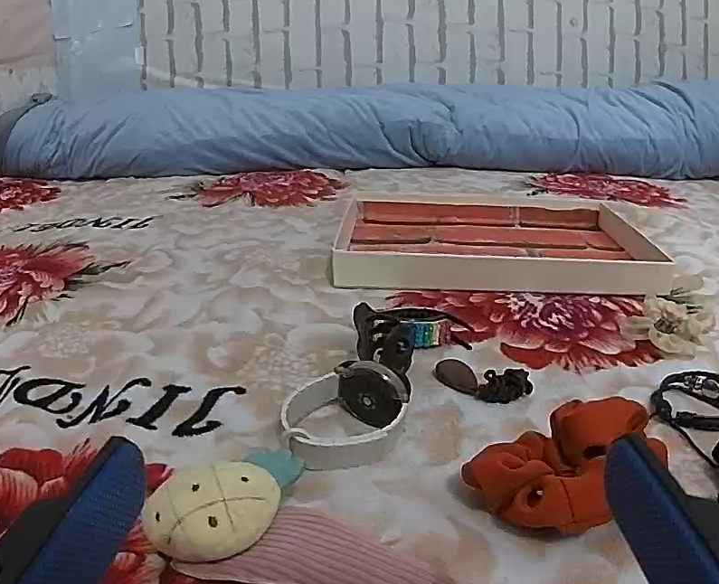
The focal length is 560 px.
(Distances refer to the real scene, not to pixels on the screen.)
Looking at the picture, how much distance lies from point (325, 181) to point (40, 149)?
64.2 cm

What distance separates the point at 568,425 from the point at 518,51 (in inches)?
53.38

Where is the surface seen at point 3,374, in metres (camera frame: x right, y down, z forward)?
(-0.268, 0.063, 0.356)

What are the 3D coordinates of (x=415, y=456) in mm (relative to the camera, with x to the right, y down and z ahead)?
(30, 89, 294)

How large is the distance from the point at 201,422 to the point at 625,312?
0.367m

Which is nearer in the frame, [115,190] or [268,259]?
[268,259]

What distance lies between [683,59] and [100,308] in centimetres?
160.7

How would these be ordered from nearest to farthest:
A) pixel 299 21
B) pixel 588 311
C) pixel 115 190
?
pixel 588 311, pixel 115 190, pixel 299 21

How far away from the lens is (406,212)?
71.4 centimetres

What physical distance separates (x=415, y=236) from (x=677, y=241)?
0.337 m

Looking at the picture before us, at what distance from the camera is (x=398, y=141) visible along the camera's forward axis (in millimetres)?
1029

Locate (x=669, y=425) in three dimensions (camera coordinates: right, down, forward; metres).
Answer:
(0.189, 0.082, 0.298)

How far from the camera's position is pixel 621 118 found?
40.01 inches

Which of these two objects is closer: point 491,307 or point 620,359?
point 620,359

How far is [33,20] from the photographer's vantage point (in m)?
1.144

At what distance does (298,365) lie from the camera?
0.384m

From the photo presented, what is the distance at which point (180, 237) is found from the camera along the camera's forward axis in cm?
65.8

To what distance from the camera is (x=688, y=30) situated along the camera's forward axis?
1.290 m

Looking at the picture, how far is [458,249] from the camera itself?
61.2cm

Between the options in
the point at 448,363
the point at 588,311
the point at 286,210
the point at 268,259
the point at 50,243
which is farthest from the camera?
the point at 286,210

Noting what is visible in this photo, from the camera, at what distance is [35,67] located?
119.7cm

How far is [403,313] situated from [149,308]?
8.72 inches

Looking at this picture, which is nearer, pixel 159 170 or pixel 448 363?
pixel 448 363
